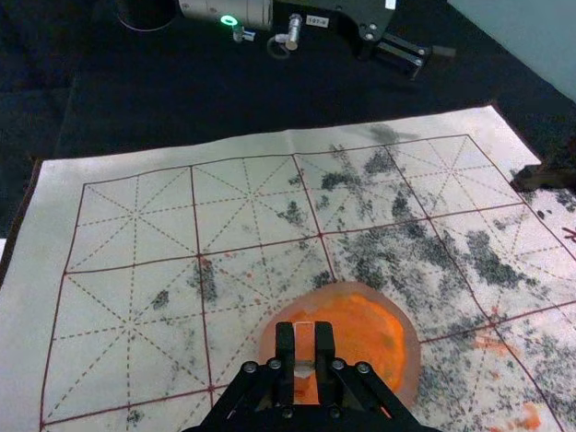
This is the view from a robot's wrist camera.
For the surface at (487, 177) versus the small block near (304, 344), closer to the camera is the small block near (304, 344).
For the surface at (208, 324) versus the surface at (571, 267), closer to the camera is the surface at (208, 324).
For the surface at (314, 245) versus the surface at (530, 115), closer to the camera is the surface at (314, 245).
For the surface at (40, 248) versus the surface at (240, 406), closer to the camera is the surface at (240, 406).
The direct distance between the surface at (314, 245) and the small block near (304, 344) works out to 0.15 m.
